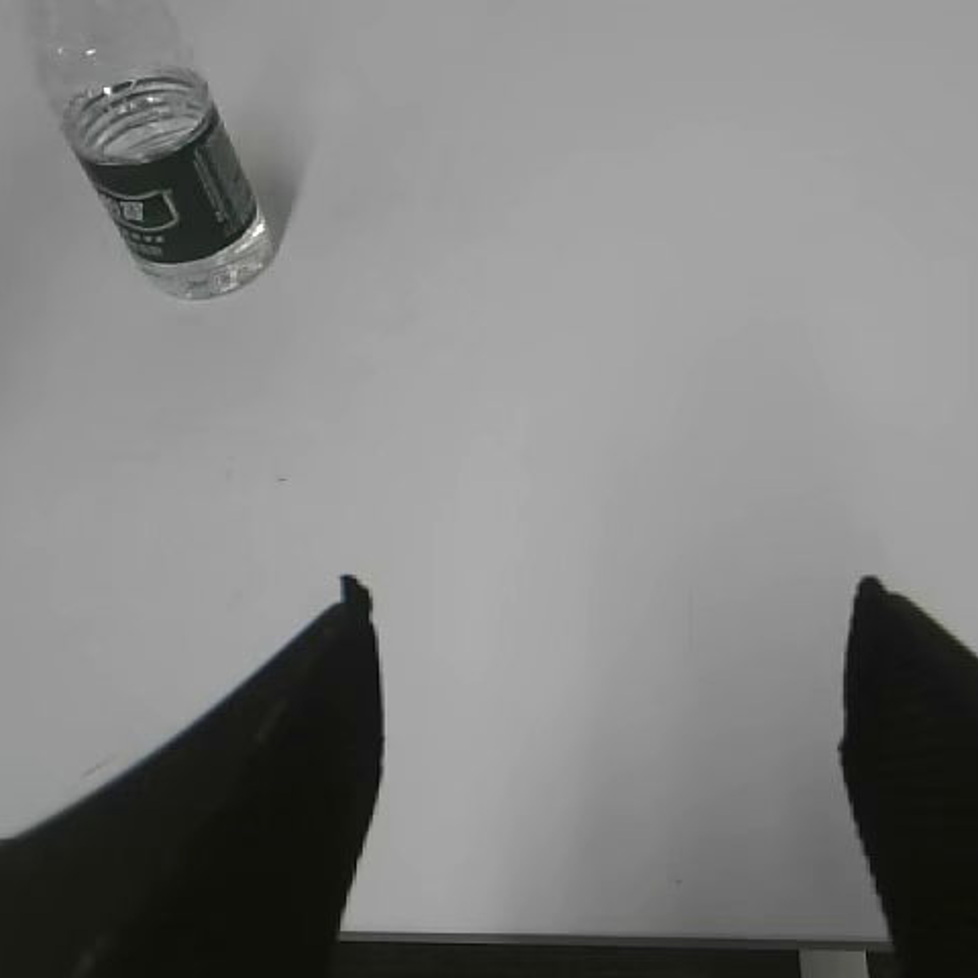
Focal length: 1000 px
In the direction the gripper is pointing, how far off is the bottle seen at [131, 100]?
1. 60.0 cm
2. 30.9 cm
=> 2
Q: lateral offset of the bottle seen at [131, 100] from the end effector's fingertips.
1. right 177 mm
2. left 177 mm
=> 2
